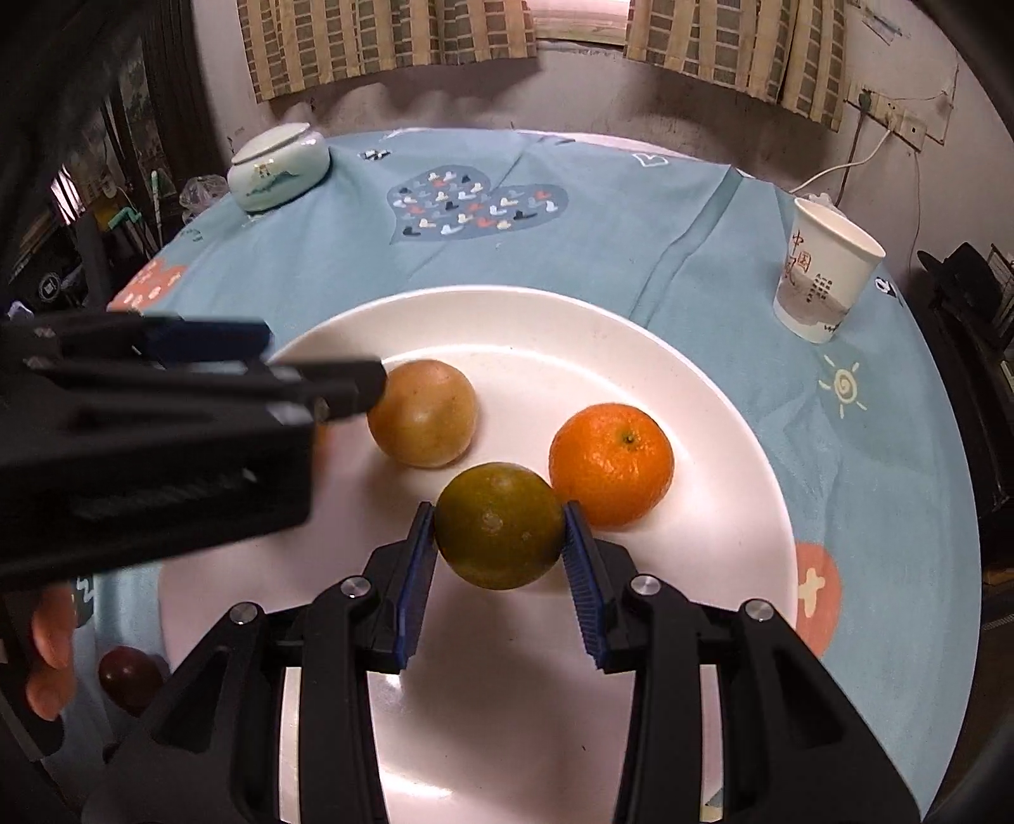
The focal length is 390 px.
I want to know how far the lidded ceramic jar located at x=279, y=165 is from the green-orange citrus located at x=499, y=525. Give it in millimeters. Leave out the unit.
460
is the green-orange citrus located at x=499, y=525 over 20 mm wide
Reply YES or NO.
YES
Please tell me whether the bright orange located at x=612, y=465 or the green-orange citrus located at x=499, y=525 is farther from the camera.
bright orange
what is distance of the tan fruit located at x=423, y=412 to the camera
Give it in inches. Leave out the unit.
6
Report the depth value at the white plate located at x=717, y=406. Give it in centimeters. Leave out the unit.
14
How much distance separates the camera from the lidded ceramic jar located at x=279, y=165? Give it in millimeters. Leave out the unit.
323
